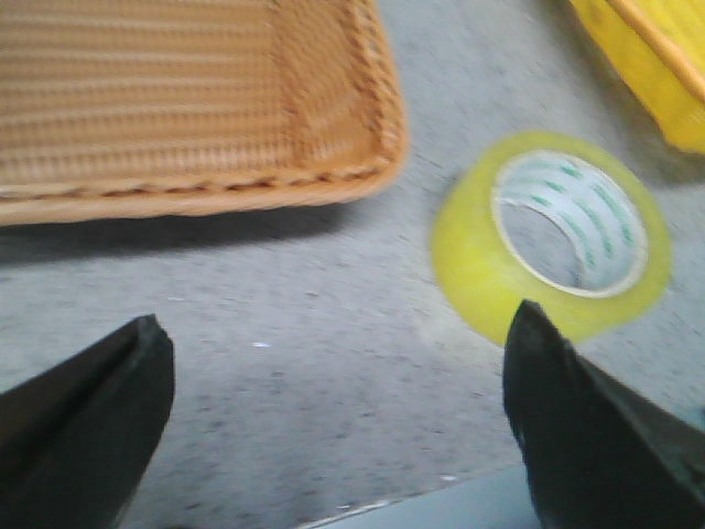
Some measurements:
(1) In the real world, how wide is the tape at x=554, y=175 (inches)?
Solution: 4.6 inches or so.
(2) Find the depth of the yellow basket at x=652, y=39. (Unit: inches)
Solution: The yellow basket at x=652, y=39 sits about 12.4 inches away.
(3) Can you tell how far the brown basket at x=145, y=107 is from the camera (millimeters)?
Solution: Depth: 281 millimeters.
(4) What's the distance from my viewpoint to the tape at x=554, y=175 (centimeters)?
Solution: That's 29.5 centimeters.
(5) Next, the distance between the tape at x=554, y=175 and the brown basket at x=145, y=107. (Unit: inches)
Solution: That's roughly 8.7 inches.
